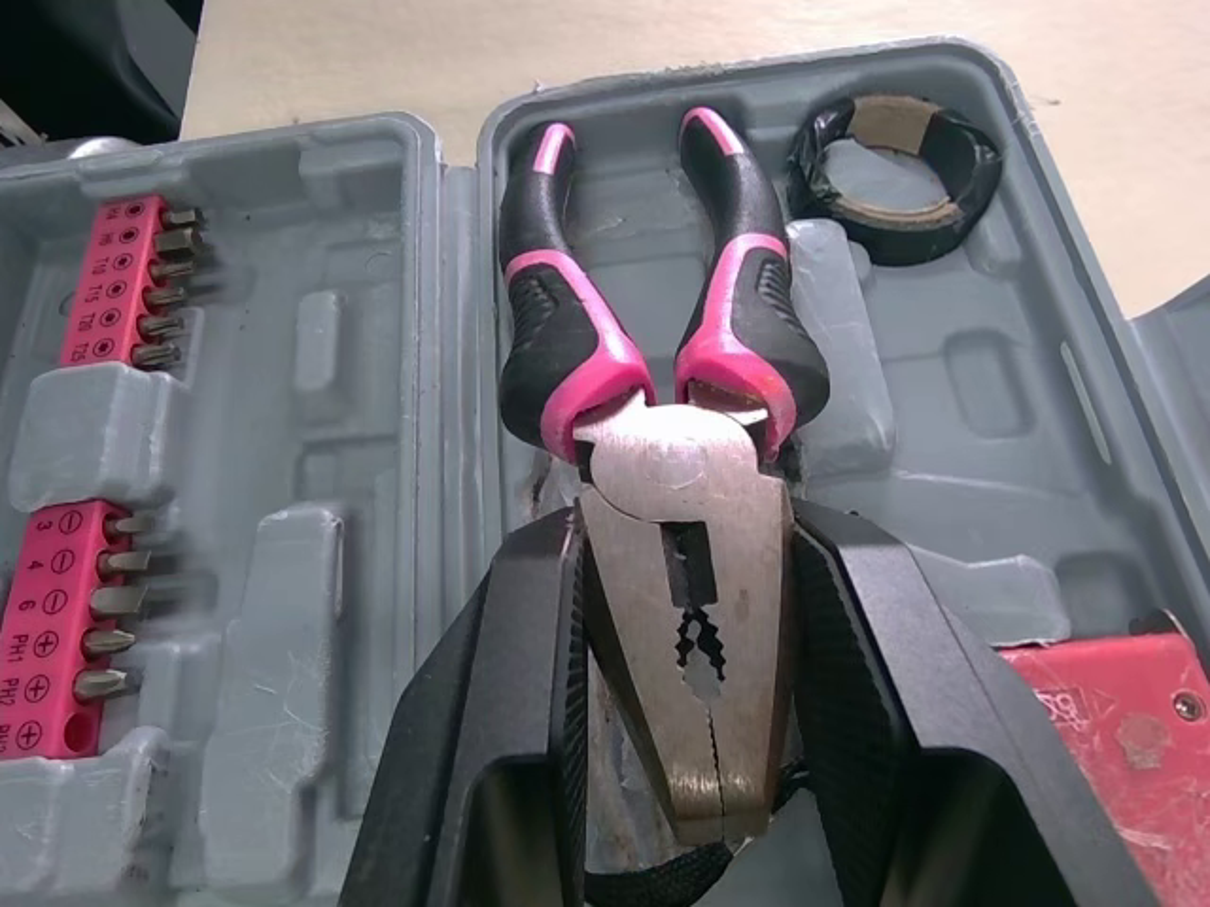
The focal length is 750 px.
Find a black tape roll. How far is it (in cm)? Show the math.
Position in the image: (904, 123)
Edge pixels: (806, 124), (974, 221)
Size in pixels = √((974 − 806)² + (221 − 124)²) = 194 px
Physical size ≈ 4.4 cm
Depth = focal length × physical size ÷ size in pixels = 750 × 4.4 ÷ 194 = 17.0 cm
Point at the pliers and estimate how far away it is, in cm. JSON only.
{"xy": [687, 520], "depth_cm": 8.8}
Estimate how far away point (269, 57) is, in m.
0.227
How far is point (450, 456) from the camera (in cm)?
14.2
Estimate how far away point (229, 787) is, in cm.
12.4
